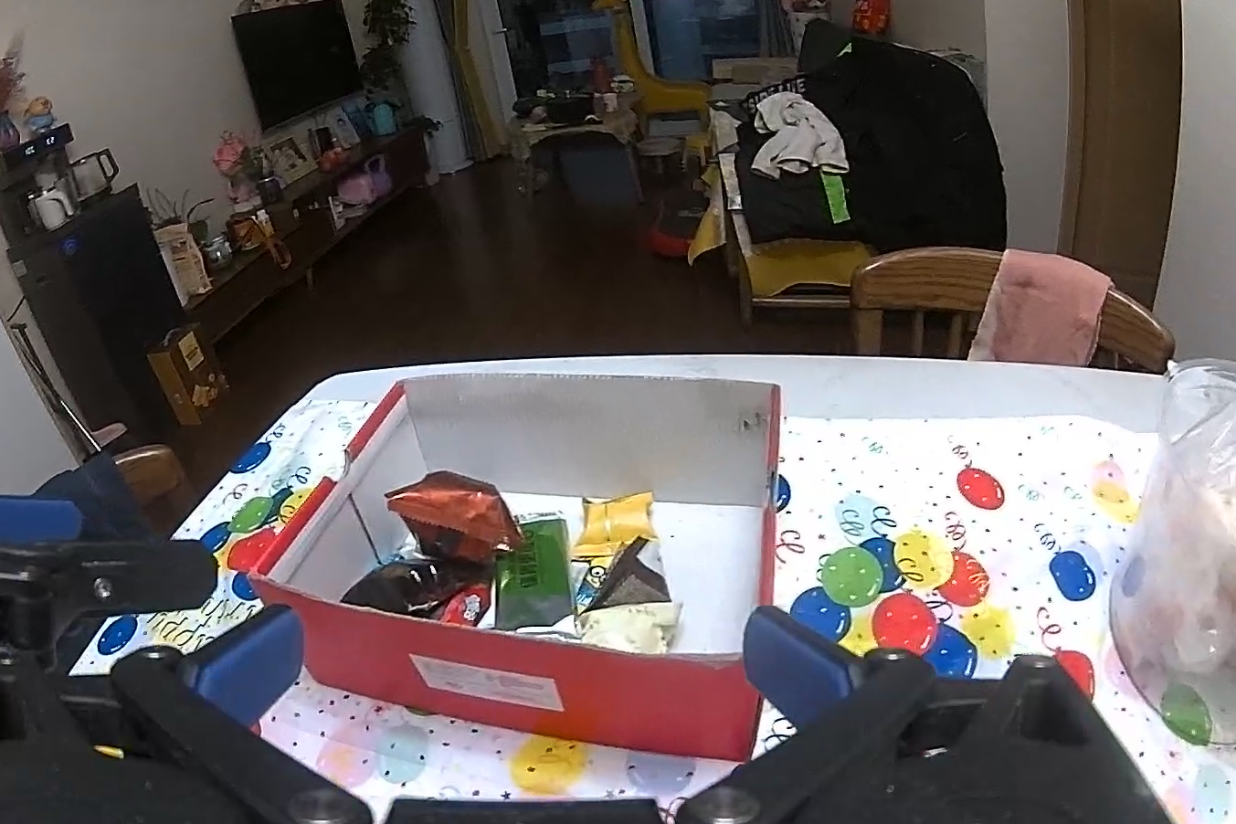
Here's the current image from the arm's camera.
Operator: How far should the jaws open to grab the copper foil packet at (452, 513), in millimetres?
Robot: 59mm.
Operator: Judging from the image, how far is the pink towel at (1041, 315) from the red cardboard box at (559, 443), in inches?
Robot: 25.6in.
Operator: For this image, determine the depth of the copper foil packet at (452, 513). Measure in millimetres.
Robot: 409mm.
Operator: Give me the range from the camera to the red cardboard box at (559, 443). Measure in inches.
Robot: 20.0in.
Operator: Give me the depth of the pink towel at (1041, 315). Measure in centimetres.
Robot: 65.2cm.
